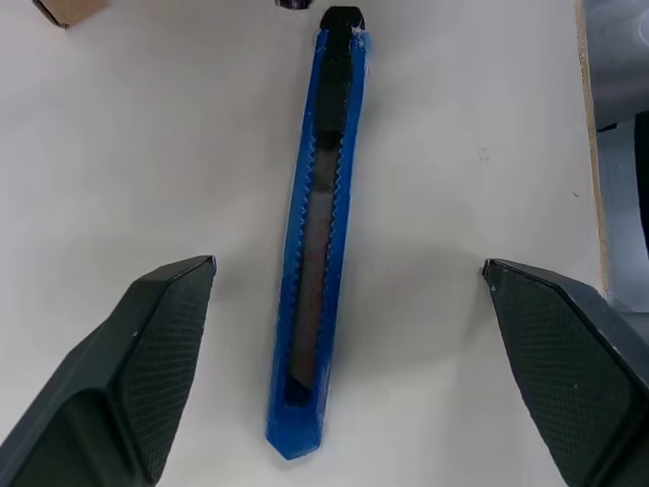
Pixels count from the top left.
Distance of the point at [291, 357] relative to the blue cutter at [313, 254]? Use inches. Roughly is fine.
roughly 1 in
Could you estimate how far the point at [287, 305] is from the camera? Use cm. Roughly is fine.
It's roughly 10 cm from the lens.
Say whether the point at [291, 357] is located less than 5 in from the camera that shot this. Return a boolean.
True
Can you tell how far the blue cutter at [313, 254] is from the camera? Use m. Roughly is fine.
It's 0.10 m away.
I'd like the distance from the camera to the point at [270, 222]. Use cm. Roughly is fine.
The camera is 10 cm from the point at [270, 222].
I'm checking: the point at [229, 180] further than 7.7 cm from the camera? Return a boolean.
True
